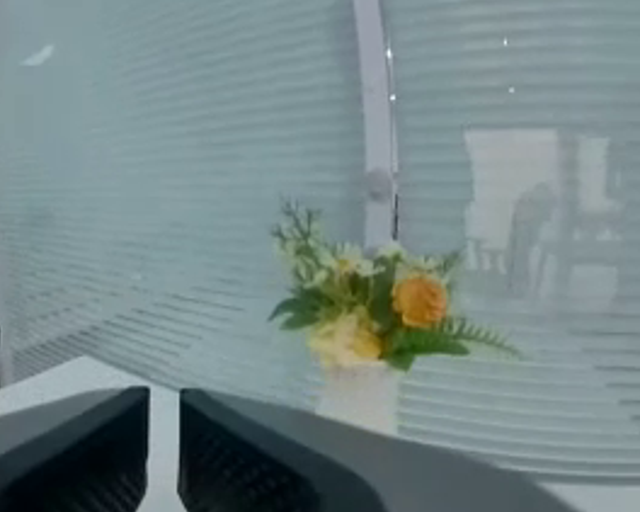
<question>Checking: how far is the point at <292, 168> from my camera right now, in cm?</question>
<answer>51.2 cm.</answer>
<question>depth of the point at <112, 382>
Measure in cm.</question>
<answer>59.1 cm.</answer>
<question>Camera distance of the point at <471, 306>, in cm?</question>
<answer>49.2 cm.</answer>
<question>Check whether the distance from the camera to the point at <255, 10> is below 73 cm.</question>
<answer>Yes.</answer>
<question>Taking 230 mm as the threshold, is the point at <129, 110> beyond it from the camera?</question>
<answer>Yes.</answer>
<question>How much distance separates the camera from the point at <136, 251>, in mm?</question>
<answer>609 mm.</answer>
